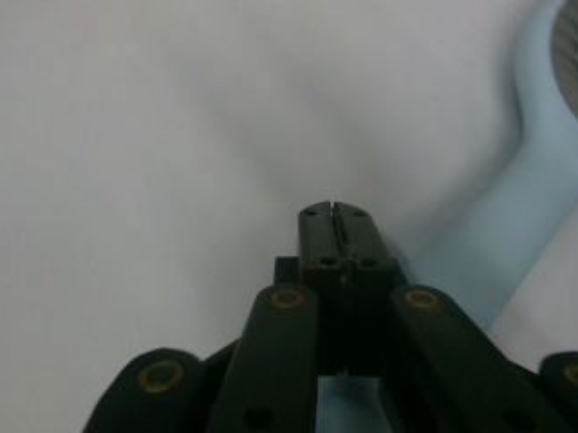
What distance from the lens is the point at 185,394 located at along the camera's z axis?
0.172 feet

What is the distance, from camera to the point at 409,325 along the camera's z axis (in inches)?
2.48

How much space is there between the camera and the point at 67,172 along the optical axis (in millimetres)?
122

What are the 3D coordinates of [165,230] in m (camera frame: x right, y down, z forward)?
(-0.037, 0.004, 0.119)

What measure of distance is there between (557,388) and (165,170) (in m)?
0.109

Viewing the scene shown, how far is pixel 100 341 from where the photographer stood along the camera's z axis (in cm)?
11.2

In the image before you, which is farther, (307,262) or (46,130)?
(46,130)

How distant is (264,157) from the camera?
0.124 meters

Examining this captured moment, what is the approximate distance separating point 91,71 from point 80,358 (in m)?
0.090

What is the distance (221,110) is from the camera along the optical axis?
0.127 metres

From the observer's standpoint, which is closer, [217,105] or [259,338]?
[259,338]

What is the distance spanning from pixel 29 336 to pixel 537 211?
15.6 centimetres

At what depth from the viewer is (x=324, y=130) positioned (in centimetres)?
12.7

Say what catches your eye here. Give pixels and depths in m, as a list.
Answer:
- brush handle [533,181]: 0.122 m

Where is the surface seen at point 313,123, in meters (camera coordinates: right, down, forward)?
(0.008, -0.030, 0.127)

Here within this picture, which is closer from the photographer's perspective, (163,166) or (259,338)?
(259,338)

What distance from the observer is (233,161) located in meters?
0.124

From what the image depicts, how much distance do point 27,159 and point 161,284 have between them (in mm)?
58
